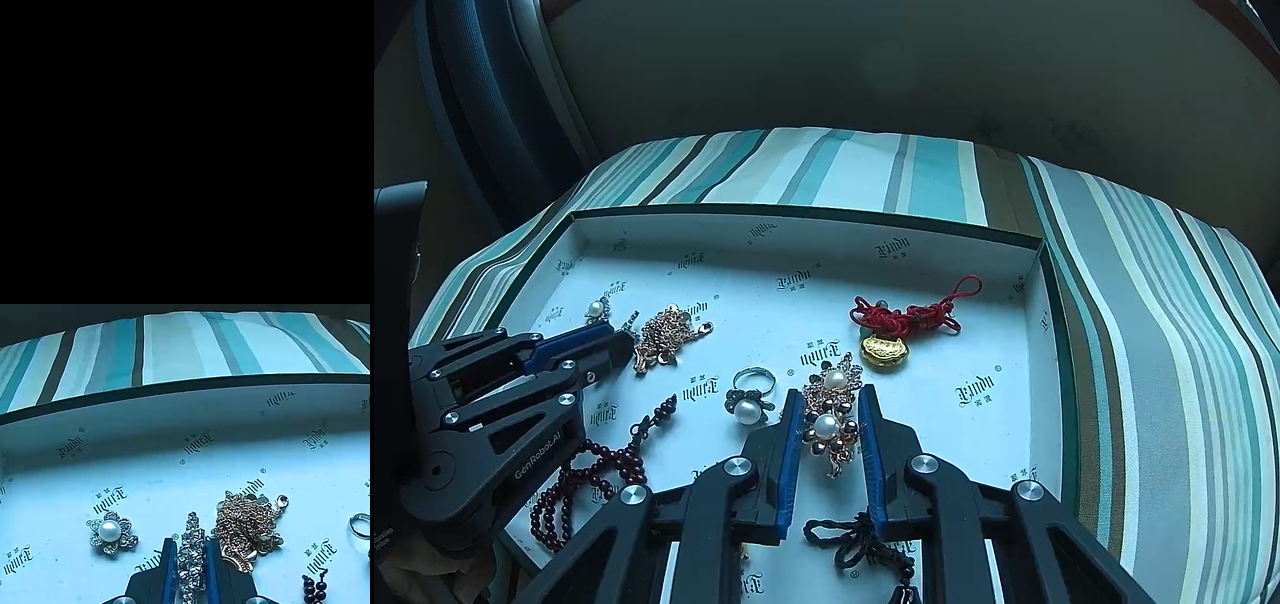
(1) Of the point at <109, 472> and the long rhinestone brooch located at <191, 573>, which is a longer way from the camera?
Solution: The point at <109, 472>.
(2) Is it the shallow white printed box located at <144, 415> or the pearl flower brooch located at <111, 534> that's farther from the camera?
Solution: The shallow white printed box.
(3) Is the point at <87, 366> or is the point at <18, 490> the farther one from the camera?
Solution: The point at <87, 366>.
(4) If you stretched a string from the long rhinestone brooch located at <191, 573> straight to the point at <109, 472>, how long would it be?
Solution: 8 cm.
